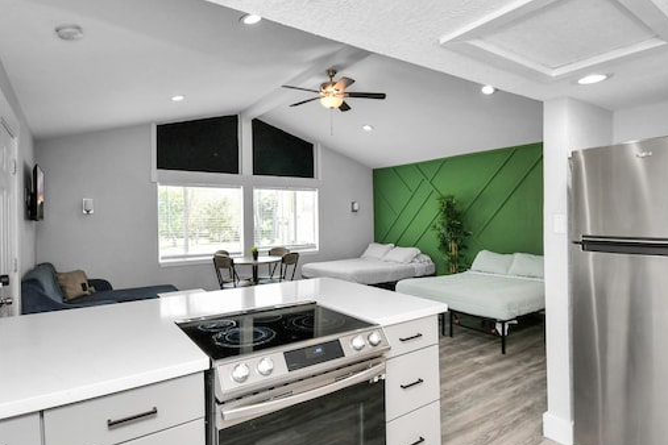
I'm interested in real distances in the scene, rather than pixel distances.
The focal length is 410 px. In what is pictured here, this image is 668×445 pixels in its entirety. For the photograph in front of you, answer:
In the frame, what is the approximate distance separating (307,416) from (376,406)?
0.39 metres

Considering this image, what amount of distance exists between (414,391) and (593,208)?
56.0 inches

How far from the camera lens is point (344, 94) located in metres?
4.53

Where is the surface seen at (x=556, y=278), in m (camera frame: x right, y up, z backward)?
(1.42, -0.36, -2.58)

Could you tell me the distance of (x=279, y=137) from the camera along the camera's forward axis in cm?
761

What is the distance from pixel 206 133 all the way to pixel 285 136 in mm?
1483

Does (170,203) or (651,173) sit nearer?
(651,173)

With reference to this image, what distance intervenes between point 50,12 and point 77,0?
7.2 inches

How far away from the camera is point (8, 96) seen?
293 cm

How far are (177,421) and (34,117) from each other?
407cm

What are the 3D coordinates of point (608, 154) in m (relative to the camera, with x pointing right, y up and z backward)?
(1.49, 0.37, -2.18)

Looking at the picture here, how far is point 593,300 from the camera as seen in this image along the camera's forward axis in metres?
2.28

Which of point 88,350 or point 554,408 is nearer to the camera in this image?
point 88,350

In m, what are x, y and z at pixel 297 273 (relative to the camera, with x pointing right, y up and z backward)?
(-0.68, -0.95, -7.74)

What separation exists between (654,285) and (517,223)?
157 inches

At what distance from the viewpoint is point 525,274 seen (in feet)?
17.3

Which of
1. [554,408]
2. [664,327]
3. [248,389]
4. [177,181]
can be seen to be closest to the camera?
[248,389]

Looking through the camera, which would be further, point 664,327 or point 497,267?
point 497,267

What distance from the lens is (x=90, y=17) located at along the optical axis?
2.43m

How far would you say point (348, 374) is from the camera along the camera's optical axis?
175 centimetres

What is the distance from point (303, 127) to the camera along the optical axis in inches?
289

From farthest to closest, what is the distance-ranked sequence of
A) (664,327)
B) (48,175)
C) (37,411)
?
(48,175)
(664,327)
(37,411)

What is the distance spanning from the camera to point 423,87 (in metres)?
4.91
